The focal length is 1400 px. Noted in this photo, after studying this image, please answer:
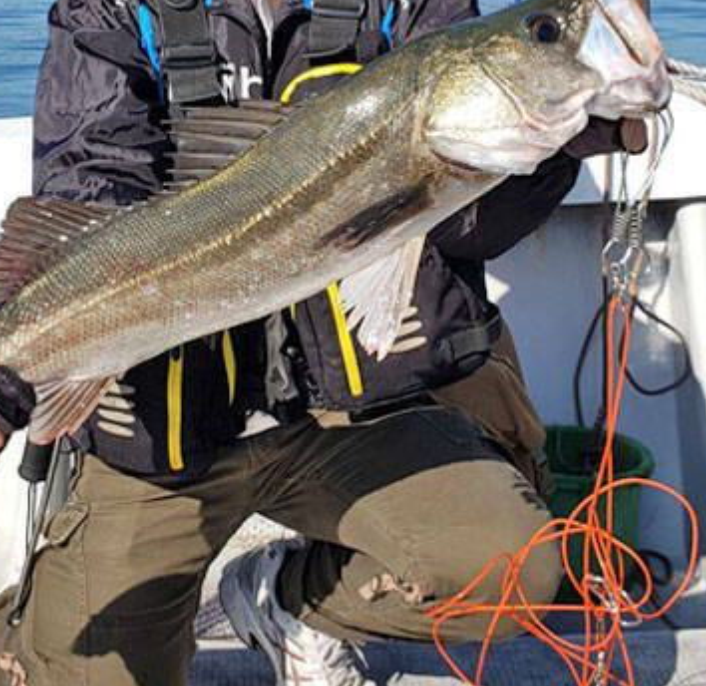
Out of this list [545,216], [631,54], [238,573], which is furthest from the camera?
[238,573]

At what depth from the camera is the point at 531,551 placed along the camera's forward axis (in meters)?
3.43

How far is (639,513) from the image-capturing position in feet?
17.2

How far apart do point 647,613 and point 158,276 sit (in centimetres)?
273

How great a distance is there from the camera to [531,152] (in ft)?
8.62

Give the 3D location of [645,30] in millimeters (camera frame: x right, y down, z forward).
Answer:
(529, -566, 2569)

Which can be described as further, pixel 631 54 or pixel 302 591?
pixel 302 591

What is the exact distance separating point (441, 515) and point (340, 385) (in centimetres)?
41

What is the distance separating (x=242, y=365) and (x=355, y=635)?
733 millimetres

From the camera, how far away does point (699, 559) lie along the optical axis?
203 inches

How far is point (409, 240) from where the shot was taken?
2.82 metres

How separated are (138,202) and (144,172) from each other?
0.95 feet

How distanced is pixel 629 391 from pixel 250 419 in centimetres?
222

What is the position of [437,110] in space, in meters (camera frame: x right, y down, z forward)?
(0.16, -0.44, 2.65)

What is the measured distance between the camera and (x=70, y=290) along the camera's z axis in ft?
9.19

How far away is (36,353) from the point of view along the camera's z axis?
9.22 ft

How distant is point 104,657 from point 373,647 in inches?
35.0

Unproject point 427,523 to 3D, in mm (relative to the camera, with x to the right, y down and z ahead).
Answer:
(184, 446, 3482)

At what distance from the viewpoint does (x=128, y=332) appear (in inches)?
110

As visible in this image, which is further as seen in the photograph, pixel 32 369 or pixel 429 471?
pixel 429 471

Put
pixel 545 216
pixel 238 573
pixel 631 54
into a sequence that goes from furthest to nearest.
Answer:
pixel 238 573 > pixel 545 216 > pixel 631 54

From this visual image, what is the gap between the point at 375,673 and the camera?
374 cm
